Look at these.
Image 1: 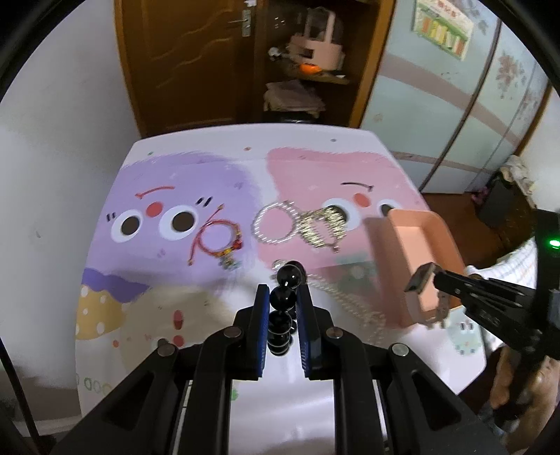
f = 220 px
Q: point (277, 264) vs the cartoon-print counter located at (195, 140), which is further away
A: the cartoon-print counter located at (195, 140)
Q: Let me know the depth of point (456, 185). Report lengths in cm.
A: 138.0 centimetres
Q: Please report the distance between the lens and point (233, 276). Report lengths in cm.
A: 27.4 centimetres
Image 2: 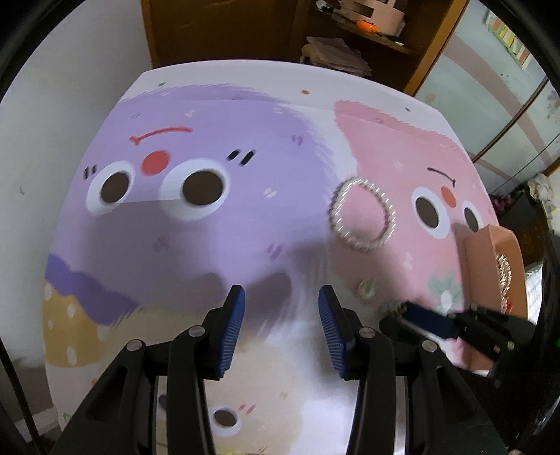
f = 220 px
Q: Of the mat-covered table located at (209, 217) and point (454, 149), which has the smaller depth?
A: the mat-covered table located at (209, 217)
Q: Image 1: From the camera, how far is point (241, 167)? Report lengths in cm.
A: 39.0 centimetres
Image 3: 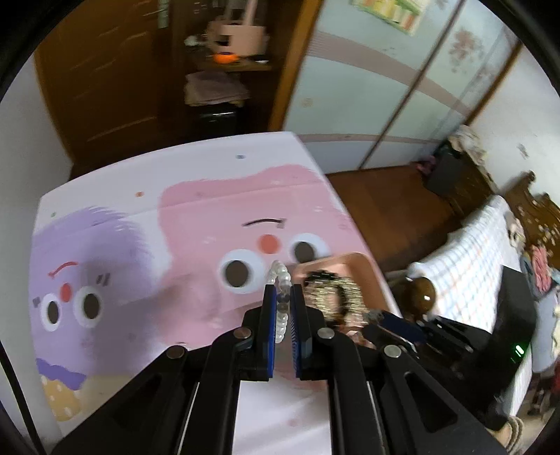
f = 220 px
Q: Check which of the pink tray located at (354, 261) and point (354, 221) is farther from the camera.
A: point (354, 221)
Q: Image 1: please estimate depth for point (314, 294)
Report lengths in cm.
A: 26.9 centimetres
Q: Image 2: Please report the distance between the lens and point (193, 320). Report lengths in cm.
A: 14.1 centimetres
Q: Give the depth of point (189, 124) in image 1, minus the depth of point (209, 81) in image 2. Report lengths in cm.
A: 104.1 centimetres
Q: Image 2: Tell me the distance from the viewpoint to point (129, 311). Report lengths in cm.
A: 13.4 centimetres
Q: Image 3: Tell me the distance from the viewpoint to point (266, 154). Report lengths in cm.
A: 43.8 centimetres
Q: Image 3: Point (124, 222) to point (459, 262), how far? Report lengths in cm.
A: 111.5 centimetres
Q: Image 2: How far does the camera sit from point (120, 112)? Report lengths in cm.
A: 21.2 centimetres
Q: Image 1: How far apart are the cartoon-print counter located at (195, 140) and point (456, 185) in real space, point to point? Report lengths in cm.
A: 201.9 centimetres
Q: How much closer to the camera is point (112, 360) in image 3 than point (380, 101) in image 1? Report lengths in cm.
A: 54.8 centimetres
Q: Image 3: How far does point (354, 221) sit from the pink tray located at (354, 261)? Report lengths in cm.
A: 101.7 centimetres
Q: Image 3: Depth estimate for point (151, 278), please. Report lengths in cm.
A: 27.4 centimetres
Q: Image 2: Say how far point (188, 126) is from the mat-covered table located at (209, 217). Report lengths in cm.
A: 12.5 centimetres
